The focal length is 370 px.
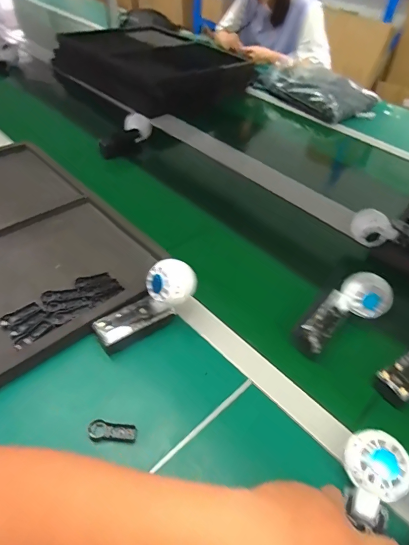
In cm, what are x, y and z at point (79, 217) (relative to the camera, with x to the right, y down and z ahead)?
(-23.9, -10.5, 71.2)

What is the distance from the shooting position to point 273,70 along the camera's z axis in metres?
1.30

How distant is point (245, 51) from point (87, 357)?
1515 millimetres

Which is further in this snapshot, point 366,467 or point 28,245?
point 28,245

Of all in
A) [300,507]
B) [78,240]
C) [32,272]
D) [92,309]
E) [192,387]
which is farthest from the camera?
[78,240]

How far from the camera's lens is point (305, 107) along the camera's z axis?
3.915 feet

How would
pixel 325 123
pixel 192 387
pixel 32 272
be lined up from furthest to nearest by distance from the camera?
pixel 325 123 > pixel 32 272 > pixel 192 387

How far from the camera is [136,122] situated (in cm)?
93.0

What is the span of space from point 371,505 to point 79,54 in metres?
1.60

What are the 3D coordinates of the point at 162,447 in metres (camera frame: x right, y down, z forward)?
(-0.047, 0.199, 0.426)

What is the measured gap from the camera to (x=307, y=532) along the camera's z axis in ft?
0.94

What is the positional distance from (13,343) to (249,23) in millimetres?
1734

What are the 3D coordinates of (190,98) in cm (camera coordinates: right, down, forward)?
(-4.9, -59.0, 125.9)

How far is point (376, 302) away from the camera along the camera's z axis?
21.47 inches

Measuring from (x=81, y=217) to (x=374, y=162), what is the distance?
2.41 m

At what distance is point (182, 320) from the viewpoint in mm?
532

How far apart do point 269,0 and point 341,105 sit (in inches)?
26.44

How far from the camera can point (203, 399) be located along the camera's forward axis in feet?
1.54

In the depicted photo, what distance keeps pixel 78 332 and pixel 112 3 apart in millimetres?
1682

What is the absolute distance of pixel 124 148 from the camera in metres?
0.94

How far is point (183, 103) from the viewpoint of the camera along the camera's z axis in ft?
4.12

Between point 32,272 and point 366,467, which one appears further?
point 32,272

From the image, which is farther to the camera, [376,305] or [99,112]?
[99,112]
